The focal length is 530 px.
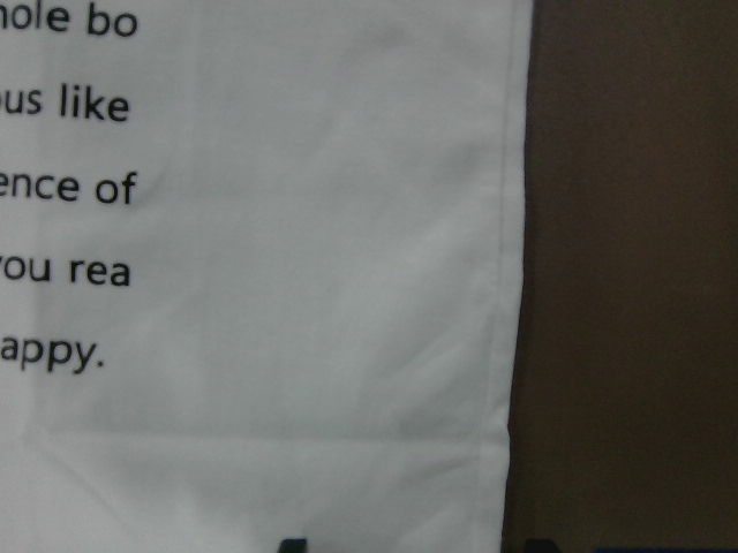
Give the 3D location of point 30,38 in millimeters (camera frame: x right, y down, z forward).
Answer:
(-91, -63, 142)

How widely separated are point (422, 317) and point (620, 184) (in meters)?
0.066

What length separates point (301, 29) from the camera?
144 millimetres

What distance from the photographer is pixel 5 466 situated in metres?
0.146

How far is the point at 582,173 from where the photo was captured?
14.7 cm

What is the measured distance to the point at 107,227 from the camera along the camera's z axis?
0.475 ft

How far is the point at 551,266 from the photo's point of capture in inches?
5.82

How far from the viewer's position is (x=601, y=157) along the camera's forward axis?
14.7 cm

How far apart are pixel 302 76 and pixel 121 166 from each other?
0.055 m

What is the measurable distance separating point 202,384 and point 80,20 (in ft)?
0.339

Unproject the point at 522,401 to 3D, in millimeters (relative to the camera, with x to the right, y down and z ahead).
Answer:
(43, 35, 149)

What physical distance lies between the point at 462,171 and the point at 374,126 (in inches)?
1.07

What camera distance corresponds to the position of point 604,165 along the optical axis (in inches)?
5.79

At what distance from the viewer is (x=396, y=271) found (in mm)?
146

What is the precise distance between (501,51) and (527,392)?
9.4 cm

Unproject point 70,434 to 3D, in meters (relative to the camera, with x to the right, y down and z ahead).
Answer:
(-0.082, 0.044, 0.146)

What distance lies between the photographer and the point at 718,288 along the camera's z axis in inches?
5.85

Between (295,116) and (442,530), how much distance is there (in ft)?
0.397
